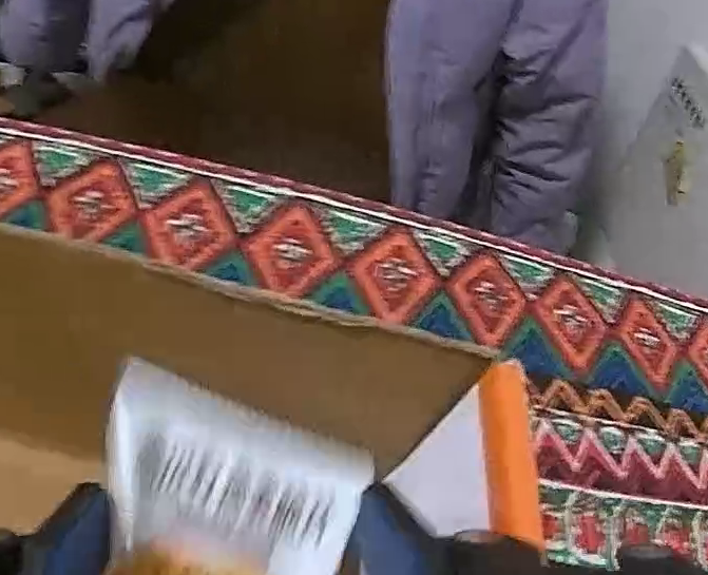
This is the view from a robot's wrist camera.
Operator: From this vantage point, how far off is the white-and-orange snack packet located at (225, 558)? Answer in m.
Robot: 0.157 metres.
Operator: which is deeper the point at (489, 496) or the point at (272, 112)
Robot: The point at (272, 112) is the more distant one.
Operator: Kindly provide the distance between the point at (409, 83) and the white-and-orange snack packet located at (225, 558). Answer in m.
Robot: That's roughly 0.669 metres.
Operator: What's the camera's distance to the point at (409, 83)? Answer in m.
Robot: 0.768 metres or so.
